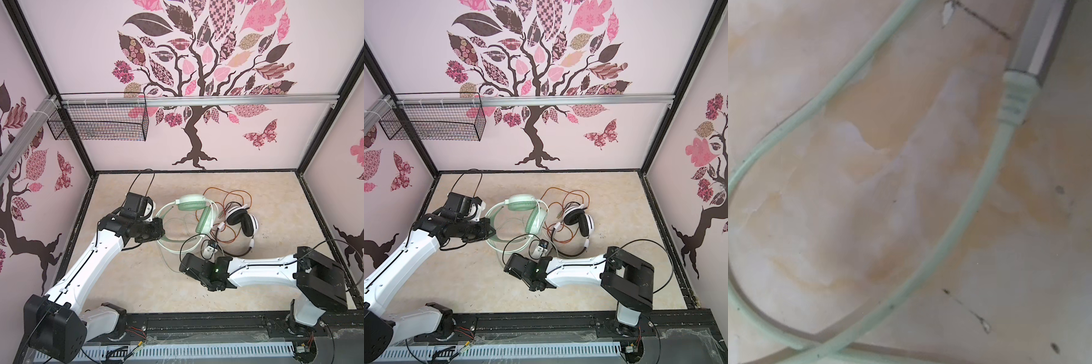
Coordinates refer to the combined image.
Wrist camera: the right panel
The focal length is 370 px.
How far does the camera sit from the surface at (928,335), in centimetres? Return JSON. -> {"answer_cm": 12.8}
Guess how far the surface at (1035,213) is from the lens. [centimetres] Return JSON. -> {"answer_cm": 12.2}
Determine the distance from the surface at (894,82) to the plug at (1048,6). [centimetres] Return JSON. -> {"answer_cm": 4.7}
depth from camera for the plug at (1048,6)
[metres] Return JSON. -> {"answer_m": 0.119}
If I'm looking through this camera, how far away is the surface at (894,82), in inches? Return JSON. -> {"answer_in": 5.0}
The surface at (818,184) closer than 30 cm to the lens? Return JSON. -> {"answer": true}
